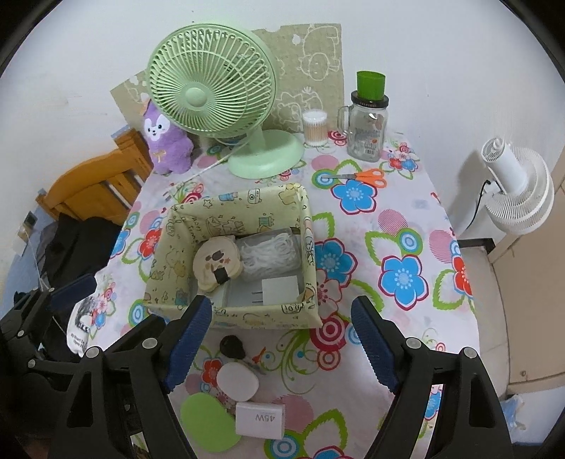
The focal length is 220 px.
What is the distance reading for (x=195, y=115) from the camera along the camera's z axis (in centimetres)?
27.5

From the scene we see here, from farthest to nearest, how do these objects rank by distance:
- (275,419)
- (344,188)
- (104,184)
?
1. (104,184)
2. (344,188)
3. (275,419)

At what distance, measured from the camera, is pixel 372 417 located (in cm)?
18.5

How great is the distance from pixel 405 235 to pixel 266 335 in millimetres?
262

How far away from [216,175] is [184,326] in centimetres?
43.9

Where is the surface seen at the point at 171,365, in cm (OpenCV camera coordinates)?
(-4.0, 4.5, 6.2)

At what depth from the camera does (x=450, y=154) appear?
0.493 meters

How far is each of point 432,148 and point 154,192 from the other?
2.608ft

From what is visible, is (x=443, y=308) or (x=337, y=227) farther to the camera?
(x=337, y=227)

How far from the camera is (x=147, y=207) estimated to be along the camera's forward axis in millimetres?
454

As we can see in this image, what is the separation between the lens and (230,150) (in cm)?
51.3

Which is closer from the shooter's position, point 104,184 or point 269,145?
point 269,145

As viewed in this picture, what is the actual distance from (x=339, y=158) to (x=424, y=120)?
11.93 inches

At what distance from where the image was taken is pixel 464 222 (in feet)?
1.763

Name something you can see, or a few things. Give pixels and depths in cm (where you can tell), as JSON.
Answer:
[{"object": "pale green fabric box", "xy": [233, 316], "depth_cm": 19.4}, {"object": "glass mug", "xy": [367, 131]}, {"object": "green desk fan", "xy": [212, 102], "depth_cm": 25.2}, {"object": "black car key", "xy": [232, 347], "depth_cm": 26.3}, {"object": "cotton swab jar", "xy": [314, 127], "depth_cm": 42.0}, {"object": "white fan", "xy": [519, 191]}]

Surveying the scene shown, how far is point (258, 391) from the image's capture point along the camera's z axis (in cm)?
22.9

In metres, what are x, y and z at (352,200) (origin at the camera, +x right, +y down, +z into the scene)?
(0.126, -0.072, 0.362)

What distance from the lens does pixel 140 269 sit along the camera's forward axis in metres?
0.360
